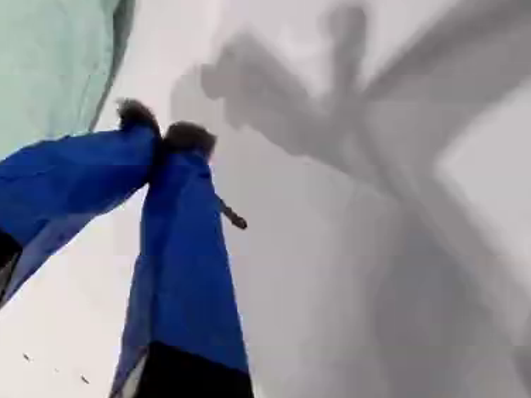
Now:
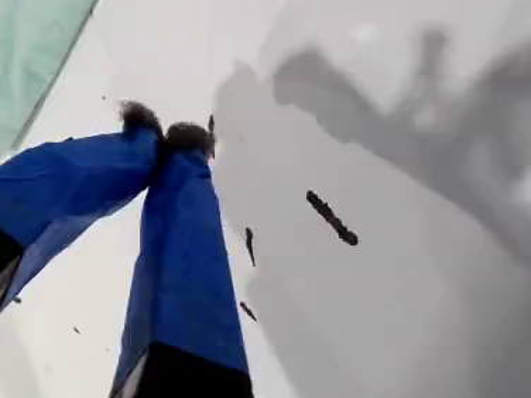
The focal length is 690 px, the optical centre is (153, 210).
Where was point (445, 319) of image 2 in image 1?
[325, 258]
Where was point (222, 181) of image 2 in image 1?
hidden
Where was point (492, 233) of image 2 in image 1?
[346, 175]
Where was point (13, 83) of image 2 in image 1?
out of view
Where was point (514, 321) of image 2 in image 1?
[377, 247]
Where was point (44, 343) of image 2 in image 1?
out of view
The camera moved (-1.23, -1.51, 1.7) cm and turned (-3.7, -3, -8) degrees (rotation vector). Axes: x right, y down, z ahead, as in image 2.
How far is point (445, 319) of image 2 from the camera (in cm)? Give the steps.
In image 1: (325, 258)
Lens distortion: small
Without the rotation = (325, 258) rotated by (3.7, 3, 8) degrees = (358, 240)
Disparity in x = 358 − 445 = -87 px
Pixels from centre = 358 − 153 = 205 px
Depth = (focal length × move right − pixels from centre × move ahead) / disparity = (690 × (-1.23) − 205 × 1.7) / (-87) = (-848.7 − 348.5) / (-87) = -1197.2 / (-87) = 13.8 cm
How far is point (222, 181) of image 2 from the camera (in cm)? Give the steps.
In image 1: hidden, so can't triangulate
Depth ≈ 18.1 cm
